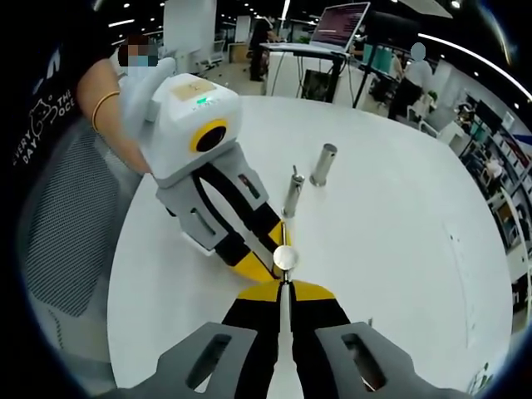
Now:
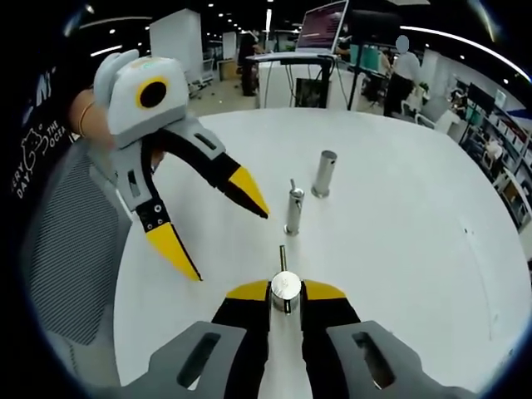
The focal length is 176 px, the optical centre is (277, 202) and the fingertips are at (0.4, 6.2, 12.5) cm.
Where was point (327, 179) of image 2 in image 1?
[325, 169]
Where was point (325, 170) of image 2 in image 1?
[325, 161]
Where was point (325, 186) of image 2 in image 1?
[323, 176]
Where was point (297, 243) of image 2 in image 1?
[292, 224]
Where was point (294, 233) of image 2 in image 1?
[290, 215]
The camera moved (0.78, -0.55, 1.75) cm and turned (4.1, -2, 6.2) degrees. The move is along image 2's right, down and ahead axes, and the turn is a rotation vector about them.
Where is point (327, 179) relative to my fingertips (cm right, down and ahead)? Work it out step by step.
Match in image 1: (325, 169)
Lens distortion: small
With the camera's turn undone = (325, 169) rotated by (-4.1, 2, -6.2) degrees = (328, 176)
Parallax in y = 176 - 179 = -3 px, too small to triangulate
Depth ≈ 21.7 cm
Right of the camera ≈ 6.3 cm
Down from the camera ≈ -3.0 cm
From the fingertips = (right, down, depth) - fingertips = (6.3, -3.0, 21.7) - (0.4, 6.2, 12.5) = (5.9, -9.2, 9.2) cm
Between the fingers? no
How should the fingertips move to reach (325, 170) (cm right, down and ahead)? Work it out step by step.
Match in image 1: (325, 161)
Lens distortion: small
With the camera's turn undone = (325, 161) rotated by (-4.1, 2, -6.2) degrees = (327, 169)
Parallax in x = 327 - 325 = 2 px, too small to triangulate
Depth ≈ 20.6 cm
Right of the camera ≈ 5.9 cm
Down from the camera ≈ -4.0 cm
From the fingertips = (right, down, depth) - fingertips = (5.9, -4.0, 20.6) - (0.4, 6.2, 12.5) = (5.5, -10.2, 8.1) cm
Between the fingers? no
